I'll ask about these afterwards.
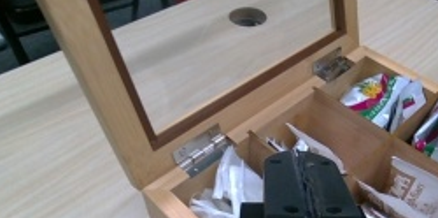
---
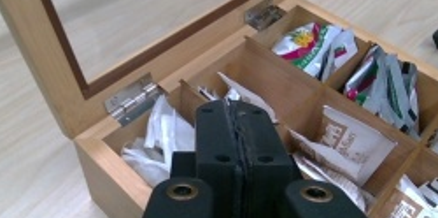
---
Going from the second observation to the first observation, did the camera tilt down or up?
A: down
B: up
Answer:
B
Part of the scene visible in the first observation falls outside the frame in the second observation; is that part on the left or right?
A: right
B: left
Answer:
B
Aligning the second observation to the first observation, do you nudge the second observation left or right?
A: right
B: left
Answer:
A
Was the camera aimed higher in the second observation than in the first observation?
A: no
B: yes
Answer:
A
